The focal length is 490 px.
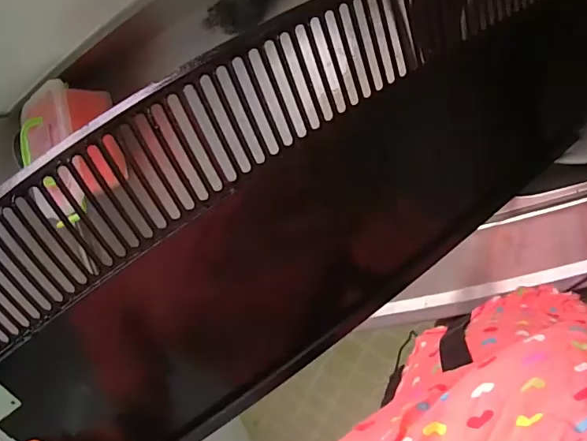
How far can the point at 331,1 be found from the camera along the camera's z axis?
1.092 feet

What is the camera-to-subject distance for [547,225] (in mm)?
509

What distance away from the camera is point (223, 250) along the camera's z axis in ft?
1.758

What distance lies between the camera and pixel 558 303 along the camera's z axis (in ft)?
1.576

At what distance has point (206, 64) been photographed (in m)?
0.318

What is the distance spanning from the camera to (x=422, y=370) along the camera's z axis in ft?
1.586
